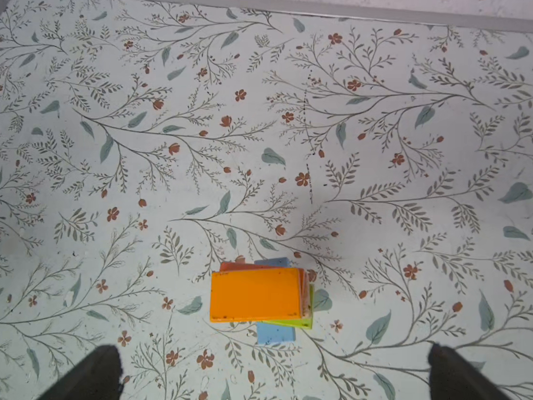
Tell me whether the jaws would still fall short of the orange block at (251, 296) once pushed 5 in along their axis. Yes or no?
No.
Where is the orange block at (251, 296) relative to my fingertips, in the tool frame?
Left by 0.5 in, then down by 2.6 in, then forward by 3.6 in.
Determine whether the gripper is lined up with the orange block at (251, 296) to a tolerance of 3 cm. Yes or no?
No.
